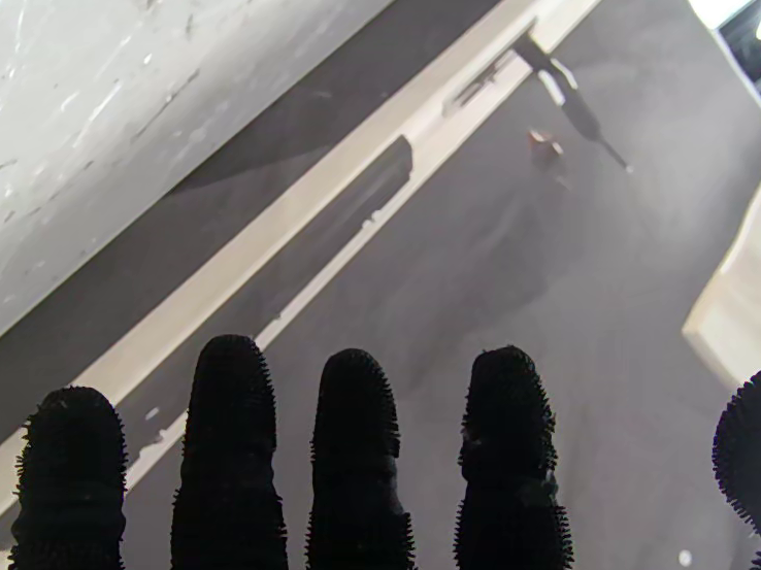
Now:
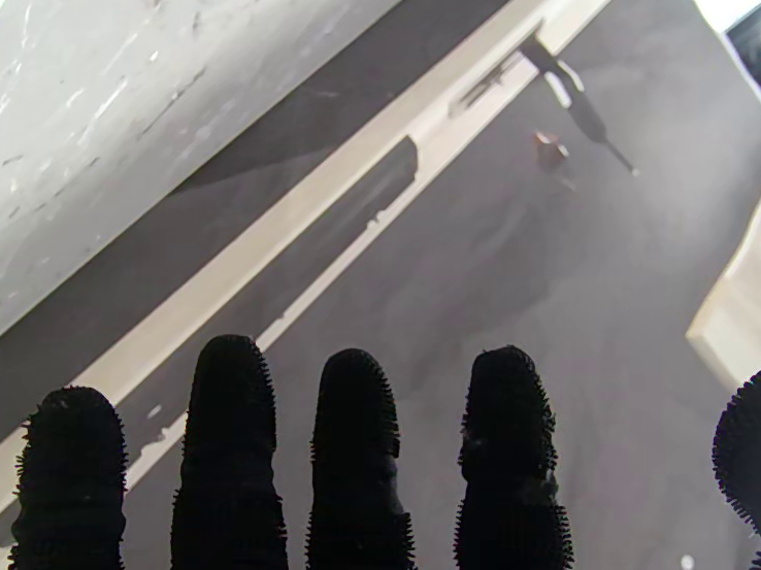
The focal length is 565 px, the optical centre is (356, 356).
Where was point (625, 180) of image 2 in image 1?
[619, 178]
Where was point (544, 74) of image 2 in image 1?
[538, 72]
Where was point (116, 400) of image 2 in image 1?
[115, 400]
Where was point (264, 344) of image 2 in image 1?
[263, 344]
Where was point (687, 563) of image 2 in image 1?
[685, 558]
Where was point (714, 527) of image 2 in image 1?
[711, 522]
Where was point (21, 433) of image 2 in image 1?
[21, 433]
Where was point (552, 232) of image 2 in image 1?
[547, 230]
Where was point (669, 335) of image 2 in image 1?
[666, 332]
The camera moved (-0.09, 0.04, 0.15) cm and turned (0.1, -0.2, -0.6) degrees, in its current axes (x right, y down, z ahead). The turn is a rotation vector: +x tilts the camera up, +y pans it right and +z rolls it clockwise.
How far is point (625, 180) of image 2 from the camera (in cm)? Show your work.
Match in image 1: (619, 178)
Lens distortion: small
With the camera's turn undone = (619, 178) rotated by (-0.1, 0.2, 0.6) degrees = (623, 182)
Disparity in x = 623 - 625 = -2 px, too small to triangulate
Depth by eye ≈ 82.5 cm
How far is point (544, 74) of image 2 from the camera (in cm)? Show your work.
Match in image 1: (538, 72)
Lens distortion: small
With the camera's turn undone = (538, 72) rotated by (-0.1, 0.2, 0.6) degrees = (543, 75)
Disparity in x = 543 - 544 = -1 px, too small to triangulate
Depth by eye ≈ 80.4 cm
